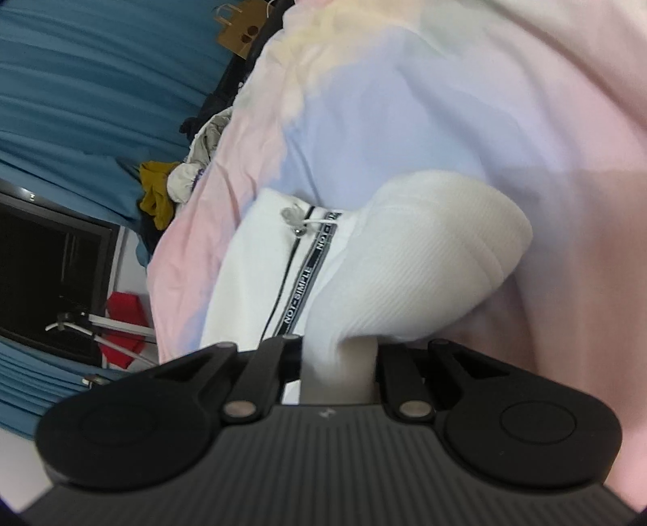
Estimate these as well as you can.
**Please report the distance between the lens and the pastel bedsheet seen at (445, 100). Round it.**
6 in

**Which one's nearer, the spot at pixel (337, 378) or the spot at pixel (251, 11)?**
The spot at pixel (337, 378)

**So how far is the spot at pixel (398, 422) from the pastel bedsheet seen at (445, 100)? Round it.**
7 in

